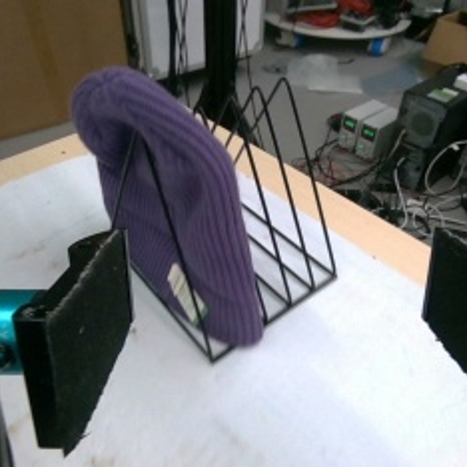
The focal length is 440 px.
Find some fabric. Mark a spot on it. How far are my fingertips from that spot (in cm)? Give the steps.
Where the fingertips would meet: pixel (267, 264), depth: about 11.2 cm
Fabric: pixel (216, 240), depth: about 31.1 cm
Forward = object depth - fingertip depth = 31.1 - 11.2 = 19.9 cm
Right of the fingertips: about -2.1 cm
Down from the fingertips: about -0.5 cm
Total distance = sqrt(forward^2 + right^2 + down^2) = sqrt(19.9^2 + (-2.1)^2 + (-0.5)^2) = 20.0 cm
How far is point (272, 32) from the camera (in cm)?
282.0
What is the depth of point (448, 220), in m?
1.511
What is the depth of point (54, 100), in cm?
185.7
